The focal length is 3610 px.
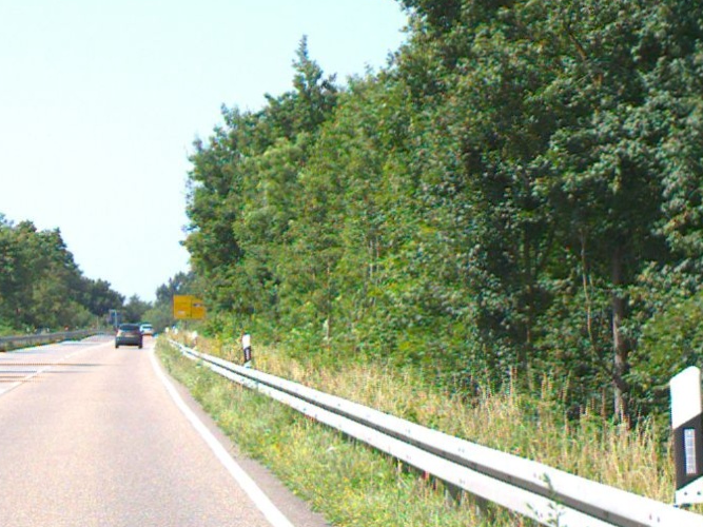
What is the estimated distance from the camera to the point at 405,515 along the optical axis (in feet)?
77.9

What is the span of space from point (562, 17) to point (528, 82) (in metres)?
6.16

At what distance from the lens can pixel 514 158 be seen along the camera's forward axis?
49630 millimetres

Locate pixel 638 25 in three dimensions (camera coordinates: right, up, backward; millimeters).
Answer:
(3488, 2872, -44470)

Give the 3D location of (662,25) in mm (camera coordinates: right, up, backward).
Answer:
(3707, 2819, -43521)

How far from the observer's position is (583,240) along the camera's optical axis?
50.8 meters

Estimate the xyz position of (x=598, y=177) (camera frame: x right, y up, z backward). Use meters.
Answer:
(2.94, 1.02, -43.41)

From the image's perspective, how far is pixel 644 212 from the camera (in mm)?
43818

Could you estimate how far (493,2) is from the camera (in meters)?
45.7

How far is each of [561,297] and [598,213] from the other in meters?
4.54

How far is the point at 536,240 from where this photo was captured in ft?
163

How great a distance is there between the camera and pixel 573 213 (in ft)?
151

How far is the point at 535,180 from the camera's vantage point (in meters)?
50.2

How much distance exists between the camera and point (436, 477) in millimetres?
28865
